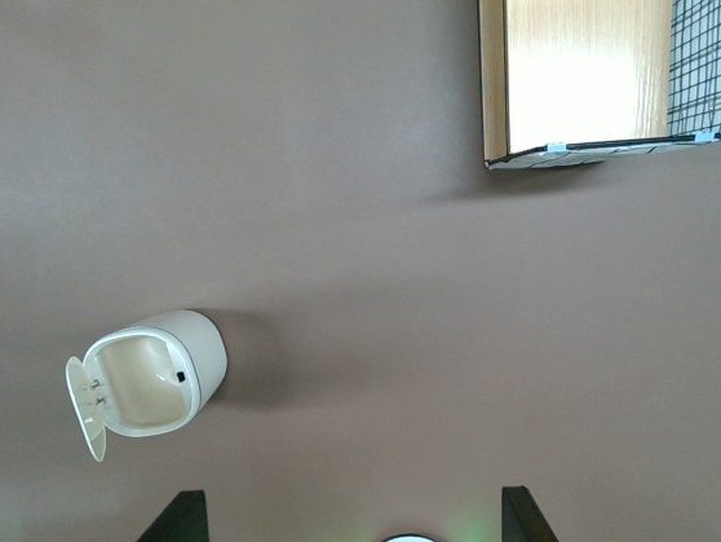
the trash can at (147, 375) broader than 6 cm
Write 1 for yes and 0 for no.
1
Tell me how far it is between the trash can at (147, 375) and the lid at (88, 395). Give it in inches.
Best guess: 2.6 in.
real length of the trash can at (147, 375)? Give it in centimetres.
I'd say 20.2 cm.
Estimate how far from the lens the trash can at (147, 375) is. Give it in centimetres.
The camera is 60.9 cm from the trash can at (147, 375).
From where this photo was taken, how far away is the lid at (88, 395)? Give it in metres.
About 0.562 m.
